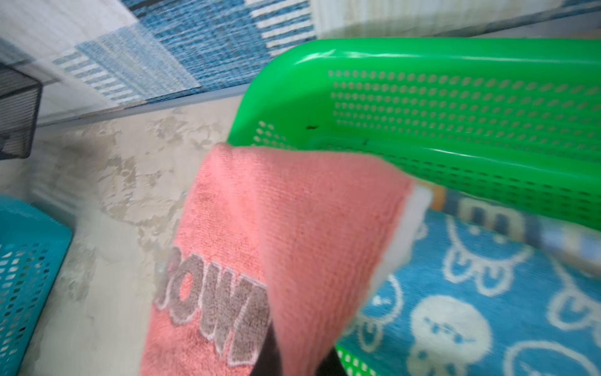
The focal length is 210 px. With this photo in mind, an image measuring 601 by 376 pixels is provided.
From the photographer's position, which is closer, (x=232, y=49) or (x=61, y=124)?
(x=232, y=49)

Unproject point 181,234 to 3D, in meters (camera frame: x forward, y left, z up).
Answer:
(0.151, 0.083, -0.033)

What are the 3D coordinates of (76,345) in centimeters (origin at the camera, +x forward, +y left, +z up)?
(31.4, 32.8, -22.3)

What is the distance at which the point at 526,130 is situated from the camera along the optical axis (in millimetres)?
169

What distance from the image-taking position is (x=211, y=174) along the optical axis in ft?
0.467

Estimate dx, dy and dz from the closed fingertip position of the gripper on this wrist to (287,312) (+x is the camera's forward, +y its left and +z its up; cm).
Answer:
(-2.6, 0.2, 1.2)

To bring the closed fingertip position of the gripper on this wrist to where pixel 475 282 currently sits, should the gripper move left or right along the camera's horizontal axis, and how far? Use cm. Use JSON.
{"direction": "right", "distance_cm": 12.6}

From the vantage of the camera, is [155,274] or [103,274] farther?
[103,274]

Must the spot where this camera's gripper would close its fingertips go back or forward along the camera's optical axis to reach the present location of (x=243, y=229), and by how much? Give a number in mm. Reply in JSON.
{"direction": "forward", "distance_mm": 32}

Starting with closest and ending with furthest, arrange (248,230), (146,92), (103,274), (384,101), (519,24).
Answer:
(248,230), (384,101), (519,24), (103,274), (146,92)

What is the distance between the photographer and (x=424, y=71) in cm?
15.9

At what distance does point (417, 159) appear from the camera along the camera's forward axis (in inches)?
8.72

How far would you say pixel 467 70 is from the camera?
147mm

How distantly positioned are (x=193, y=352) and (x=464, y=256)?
0.623 feet

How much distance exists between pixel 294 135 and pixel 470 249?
0.599 ft

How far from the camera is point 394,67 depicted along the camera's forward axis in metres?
0.164

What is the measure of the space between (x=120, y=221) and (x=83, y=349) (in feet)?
0.577

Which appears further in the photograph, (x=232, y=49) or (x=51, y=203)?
(x=51, y=203)

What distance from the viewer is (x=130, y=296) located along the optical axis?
0.993ft

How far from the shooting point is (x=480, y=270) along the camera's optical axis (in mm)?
147

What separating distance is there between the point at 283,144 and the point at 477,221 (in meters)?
0.182

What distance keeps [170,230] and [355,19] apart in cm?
35.6

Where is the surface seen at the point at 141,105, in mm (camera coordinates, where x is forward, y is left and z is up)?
(409, 301, 145)

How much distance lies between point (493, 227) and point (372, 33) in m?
0.238

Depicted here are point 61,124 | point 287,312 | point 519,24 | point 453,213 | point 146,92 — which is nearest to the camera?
point 287,312

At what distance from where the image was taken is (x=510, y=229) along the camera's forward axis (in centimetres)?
15.7

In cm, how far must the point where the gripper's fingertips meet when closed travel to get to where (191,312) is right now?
8.8
